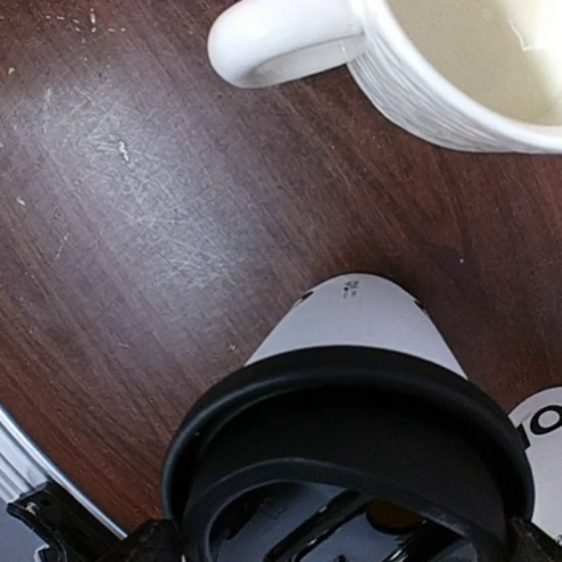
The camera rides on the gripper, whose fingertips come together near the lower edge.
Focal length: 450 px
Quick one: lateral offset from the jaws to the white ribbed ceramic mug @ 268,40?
Left by 0.6 inches.
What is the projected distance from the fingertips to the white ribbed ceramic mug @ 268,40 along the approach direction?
~1.6 inches.
